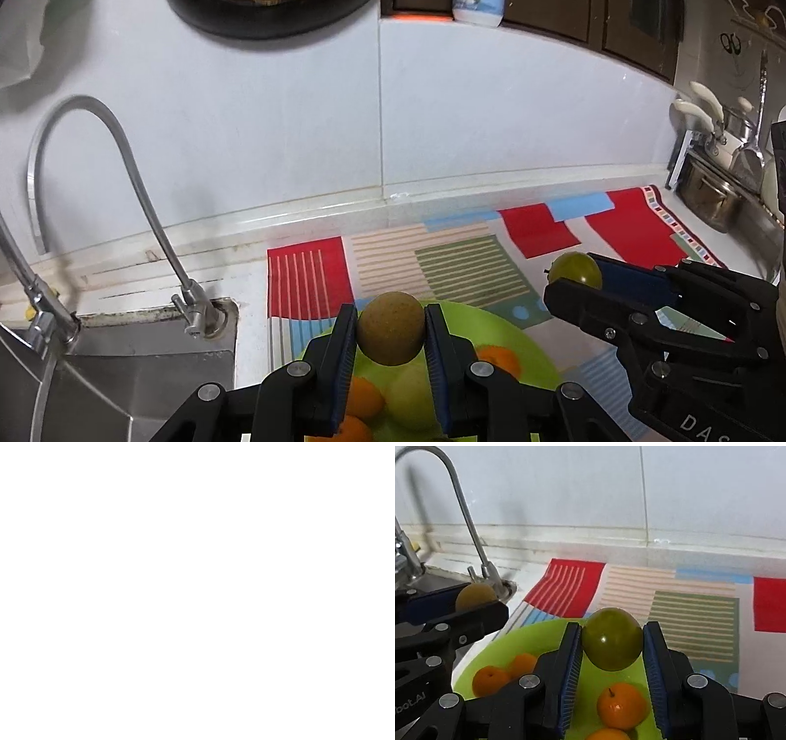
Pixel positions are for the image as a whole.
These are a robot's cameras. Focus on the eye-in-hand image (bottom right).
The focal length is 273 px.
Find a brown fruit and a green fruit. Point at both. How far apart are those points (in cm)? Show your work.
Brown fruit: pixel (475, 594), depth: about 15.5 cm
Green fruit: pixel (612, 638), depth: about 10.8 cm
Gap in the image plane: about 8.7 cm
Depth gap = 15.5 - 10.8 = 4.7 cm
Distance = sqrt(gap in the image plane^2 + depth gap^2) = sqrt(8.7^2 + 4.7^2) = 9.9 cm
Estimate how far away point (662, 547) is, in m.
0.358
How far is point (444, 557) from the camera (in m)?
0.509
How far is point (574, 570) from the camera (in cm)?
38.7
